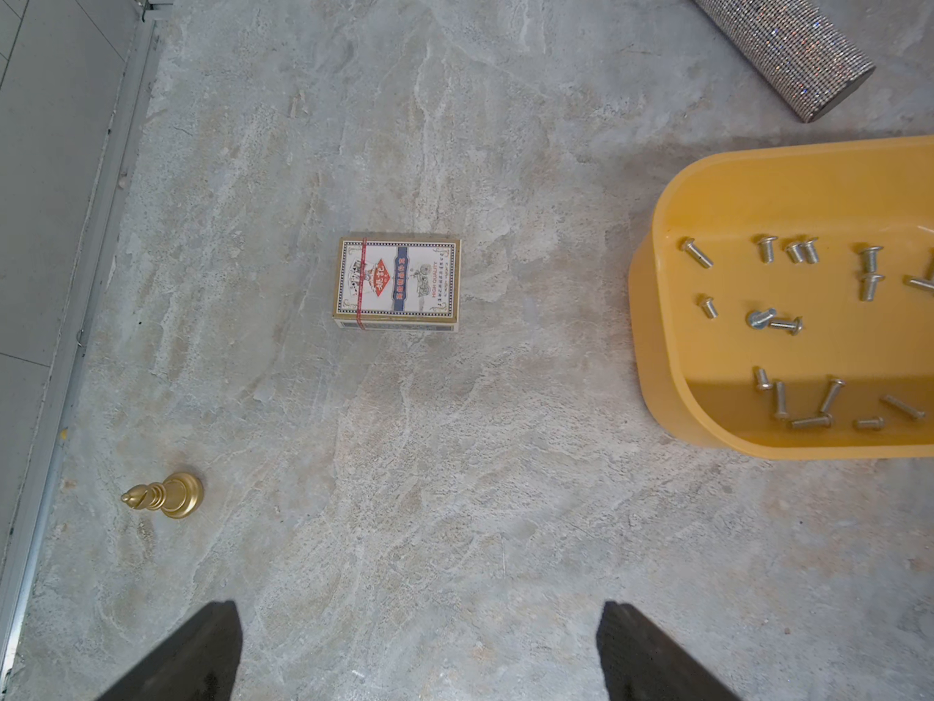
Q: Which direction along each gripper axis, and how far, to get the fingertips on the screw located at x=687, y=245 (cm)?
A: It's 18.3 centimetres right, 4.0 centimetres up and 22.9 centimetres forward in the gripper's frame.
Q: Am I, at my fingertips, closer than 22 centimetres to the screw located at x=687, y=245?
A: no
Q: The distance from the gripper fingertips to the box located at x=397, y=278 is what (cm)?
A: About 22.2 centimetres.
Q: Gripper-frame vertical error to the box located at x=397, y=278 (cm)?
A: In the tool frame, the vertical correction needed to align with the box located at x=397, y=278 is 2.1 centimetres up.
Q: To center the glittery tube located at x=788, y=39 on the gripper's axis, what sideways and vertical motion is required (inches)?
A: Move 9.8 inches right and 6.2 inches up.
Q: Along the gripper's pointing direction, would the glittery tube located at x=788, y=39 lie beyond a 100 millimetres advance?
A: yes
